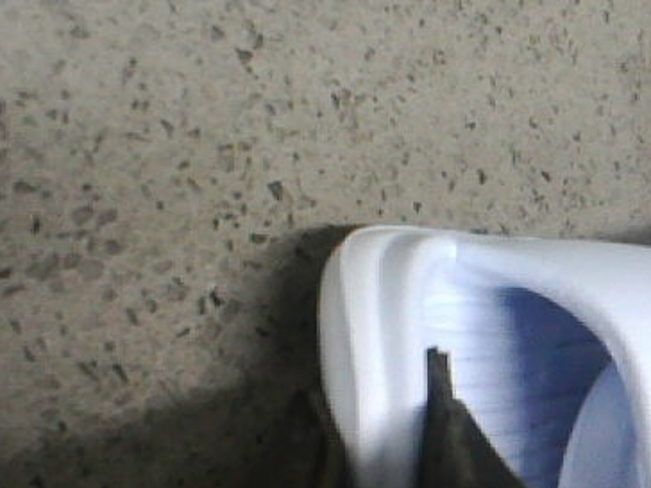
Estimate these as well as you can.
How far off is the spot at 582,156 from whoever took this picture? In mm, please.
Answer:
188 millimeters.
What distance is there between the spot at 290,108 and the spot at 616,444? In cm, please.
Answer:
8.0 centimeters.
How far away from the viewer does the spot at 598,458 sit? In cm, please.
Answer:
15.2 centimeters.
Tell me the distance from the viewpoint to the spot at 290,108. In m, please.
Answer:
0.146 meters.
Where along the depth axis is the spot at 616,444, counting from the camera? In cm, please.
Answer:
14.9 centimeters.
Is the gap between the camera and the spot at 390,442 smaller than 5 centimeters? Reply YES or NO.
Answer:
NO.
